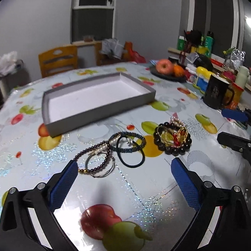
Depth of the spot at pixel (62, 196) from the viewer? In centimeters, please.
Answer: It's roughly 7.0 centimeters from the lens.
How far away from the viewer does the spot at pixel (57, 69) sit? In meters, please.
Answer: Approximately 0.995 meters.
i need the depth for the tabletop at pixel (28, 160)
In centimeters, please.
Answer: Depth: 16.6 centimeters.
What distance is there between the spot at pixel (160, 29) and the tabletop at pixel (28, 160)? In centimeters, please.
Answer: My estimate is 146.4 centimeters.
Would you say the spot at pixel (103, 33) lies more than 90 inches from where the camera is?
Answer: No.
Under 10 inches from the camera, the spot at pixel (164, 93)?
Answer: No.
